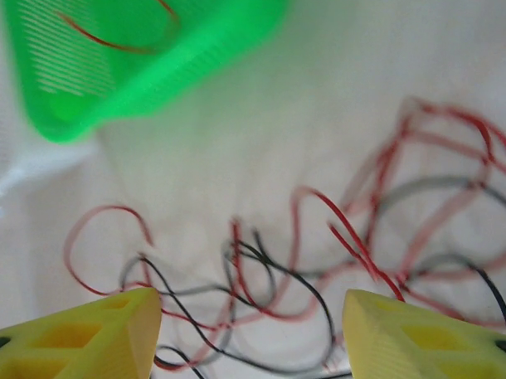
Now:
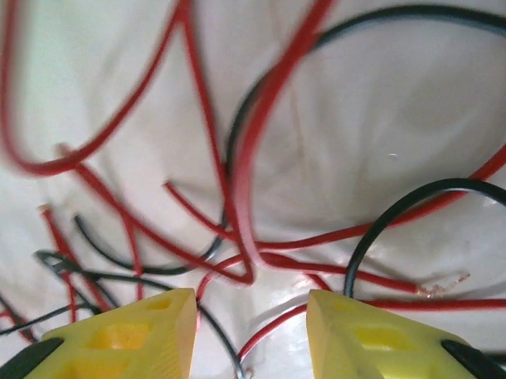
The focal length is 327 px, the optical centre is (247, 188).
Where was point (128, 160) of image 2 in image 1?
[311, 208]
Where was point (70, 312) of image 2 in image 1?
[207, 291]
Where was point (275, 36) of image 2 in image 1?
[417, 178]
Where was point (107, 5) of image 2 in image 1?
[338, 139]
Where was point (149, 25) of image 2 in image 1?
[356, 154]
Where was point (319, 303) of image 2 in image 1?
on the gripper
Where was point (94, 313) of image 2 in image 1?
[229, 295]
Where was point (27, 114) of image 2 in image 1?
[257, 168]
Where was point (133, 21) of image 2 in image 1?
[348, 150]
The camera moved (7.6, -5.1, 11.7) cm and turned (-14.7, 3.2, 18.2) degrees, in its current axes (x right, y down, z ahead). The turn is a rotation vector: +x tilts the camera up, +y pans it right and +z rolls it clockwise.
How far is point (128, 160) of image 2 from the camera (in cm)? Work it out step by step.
In image 1: (311, 208)
Lens distortion: small
Without the rotation = (311, 208) rotated by (14.7, -3.2, -18.2) degrees = (283, 106)
Disparity in x = 283 - 128 = 155 px
Pixels from centre = 283 - 247 = 36 px
Depth = (focal length × move right - pixels from centre × move ahead) / disparity = (327 × 7.6 - 36 × 11.7) / 155 = (2485.2 - 421.2) / 155 = 2064 / 155 = 13.3 cm
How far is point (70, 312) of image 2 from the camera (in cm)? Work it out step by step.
In image 1: (207, 291)
Lens distortion: small
Without the rotation = (207, 291) rotated by (14.7, -3.2, -18.2) degrees = (211, 215)
Disparity in x = 211 - 70 = 141 px
Pixels from centre = 211 - 247 = -36 px
Depth = (focal length × move right - pixels from centre × move ahead) / disparity = (327 × 7.6 - (-36) × 11.7) / 141 = (2485.2 - (-421.2)) / 141 = 2906.4 / 141 = 20.6 cm
